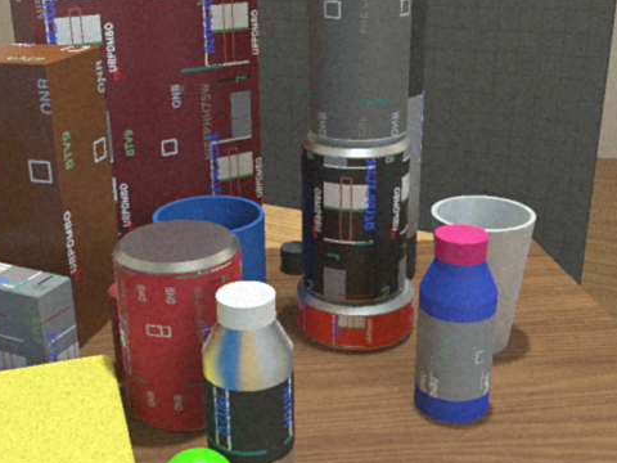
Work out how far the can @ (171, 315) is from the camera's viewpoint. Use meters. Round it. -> 0.44 m.
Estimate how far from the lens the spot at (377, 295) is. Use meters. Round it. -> 0.55 m.
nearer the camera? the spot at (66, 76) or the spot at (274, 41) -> The spot at (66, 76).
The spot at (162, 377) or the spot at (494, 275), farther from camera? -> The spot at (494, 275).
